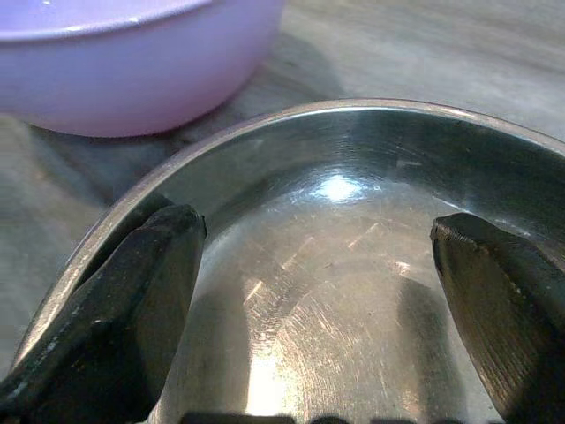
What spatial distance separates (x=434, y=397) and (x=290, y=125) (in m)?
0.09

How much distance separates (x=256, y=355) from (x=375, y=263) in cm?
4.7

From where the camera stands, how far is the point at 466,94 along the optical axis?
166 mm

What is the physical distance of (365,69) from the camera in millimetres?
180

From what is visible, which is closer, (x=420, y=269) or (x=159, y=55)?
(x=159, y=55)

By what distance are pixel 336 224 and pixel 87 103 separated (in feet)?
0.28

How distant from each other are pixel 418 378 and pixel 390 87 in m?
0.13

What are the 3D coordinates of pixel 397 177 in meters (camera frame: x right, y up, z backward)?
(0.040, 0.010, -0.125)

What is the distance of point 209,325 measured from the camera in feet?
0.35

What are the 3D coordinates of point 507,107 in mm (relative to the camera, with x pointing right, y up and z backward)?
(100, 45, -160)

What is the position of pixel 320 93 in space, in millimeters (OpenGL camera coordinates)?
(18, 54, -169)

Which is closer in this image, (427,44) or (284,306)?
(284,306)

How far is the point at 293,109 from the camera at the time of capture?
11.5cm

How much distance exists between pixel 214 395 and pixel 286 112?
0.279ft

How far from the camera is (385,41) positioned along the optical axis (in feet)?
0.64

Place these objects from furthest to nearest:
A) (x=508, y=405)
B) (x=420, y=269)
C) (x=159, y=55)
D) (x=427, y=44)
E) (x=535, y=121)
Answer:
(x=427, y=44) → (x=535, y=121) → (x=420, y=269) → (x=159, y=55) → (x=508, y=405)

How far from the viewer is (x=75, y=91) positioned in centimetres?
9.4

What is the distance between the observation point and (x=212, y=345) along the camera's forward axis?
0.339 feet

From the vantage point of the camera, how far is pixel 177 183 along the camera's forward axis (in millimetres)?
104

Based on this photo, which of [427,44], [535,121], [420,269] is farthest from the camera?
[427,44]

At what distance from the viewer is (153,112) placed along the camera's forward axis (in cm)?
11.6

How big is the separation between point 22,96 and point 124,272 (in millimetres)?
65

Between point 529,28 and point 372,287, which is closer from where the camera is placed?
point 372,287
